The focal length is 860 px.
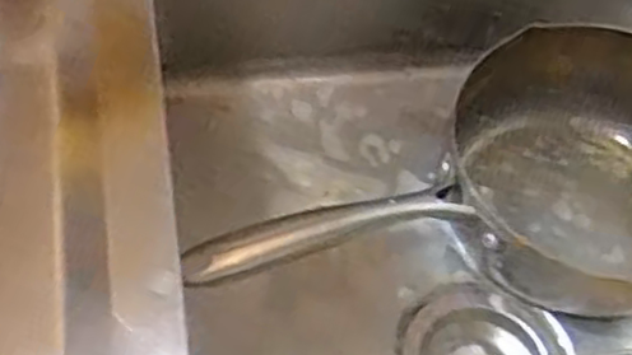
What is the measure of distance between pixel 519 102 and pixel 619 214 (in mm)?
110

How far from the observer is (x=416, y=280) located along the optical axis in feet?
1.997

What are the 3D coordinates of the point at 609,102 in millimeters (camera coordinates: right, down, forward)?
(212, -54, 667)

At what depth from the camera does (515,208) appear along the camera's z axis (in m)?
0.633

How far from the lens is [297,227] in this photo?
0.501 meters

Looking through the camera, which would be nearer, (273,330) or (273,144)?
(273,330)

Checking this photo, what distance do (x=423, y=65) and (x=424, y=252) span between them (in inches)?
6.03

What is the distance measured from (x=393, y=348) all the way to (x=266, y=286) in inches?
3.68

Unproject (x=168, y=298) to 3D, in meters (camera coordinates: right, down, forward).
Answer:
(-0.054, 0.044, 0.308)

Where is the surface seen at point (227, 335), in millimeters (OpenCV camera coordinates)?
(-59, 105, 560)

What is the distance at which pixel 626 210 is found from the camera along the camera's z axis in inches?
25.60

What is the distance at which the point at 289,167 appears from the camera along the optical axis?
0.635 meters

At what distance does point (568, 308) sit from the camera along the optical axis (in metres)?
0.583

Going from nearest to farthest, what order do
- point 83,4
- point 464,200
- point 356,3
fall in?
point 83,4 → point 464,200 → point 356,3

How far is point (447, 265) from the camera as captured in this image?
615mm

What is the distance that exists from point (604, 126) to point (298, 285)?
261 mm

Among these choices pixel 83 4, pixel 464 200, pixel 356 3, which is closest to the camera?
pixel 83 4

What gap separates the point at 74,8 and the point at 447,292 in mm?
339

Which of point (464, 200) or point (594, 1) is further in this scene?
point (594, 1)

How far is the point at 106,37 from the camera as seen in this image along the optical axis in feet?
1.207

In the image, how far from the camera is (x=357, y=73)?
0.673 m

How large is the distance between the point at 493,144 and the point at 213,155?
211 millimetres
